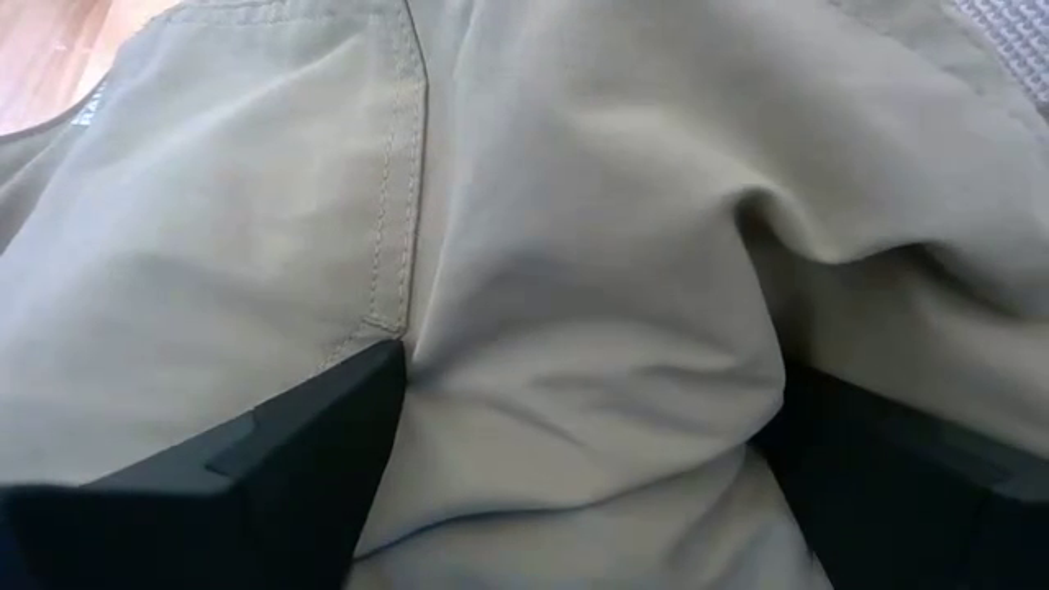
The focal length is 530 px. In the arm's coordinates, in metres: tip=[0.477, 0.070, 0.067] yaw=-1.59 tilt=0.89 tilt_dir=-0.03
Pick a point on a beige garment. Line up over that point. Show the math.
Beige garment: pixel (572, 246)
Spot straight below the gripper: (575, 387)
Error right in the picture ≈ -0.004 m
Error up in the picture ≈ 0.009 m
Picture right, in the arm's axes = (cos(yaw), sin(yaw)) = (cos(-1.59), sin(-1.59)) = (-0.019, -1.000)
Picture up, in the arm's axes = (-sin(yaw), cos(yaw)) = (1.000, -0.019)
Move = error right × picture right + error up × picture up = -0.004 × (-0.019, -1.000) + 0.009 × (1.000, -0.019) = (0.009, 0.004) m
Goal = tip + move = (0.477, 0.070) + (0.009, 0.004) = (0.486, 0.074) m
Length of the move = √(0.009² + 0.004²) = 0.010 m
Already lined up (within 0.02 m)? 0.010 < 0.02, so yes
